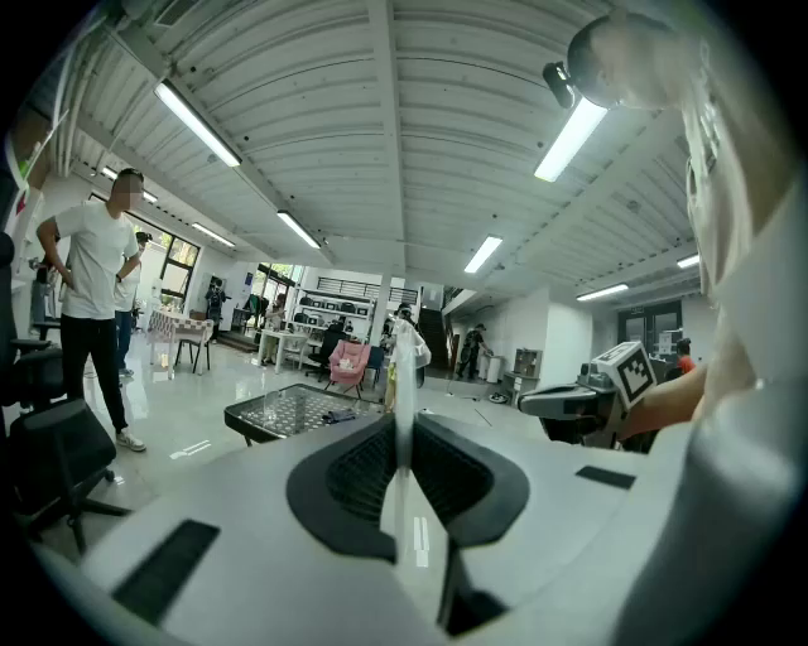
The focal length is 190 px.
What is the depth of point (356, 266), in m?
4.818
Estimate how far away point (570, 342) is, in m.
3.506
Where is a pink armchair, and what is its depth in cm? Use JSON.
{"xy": [357, 353], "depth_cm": 350.7}
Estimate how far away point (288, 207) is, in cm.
263.8
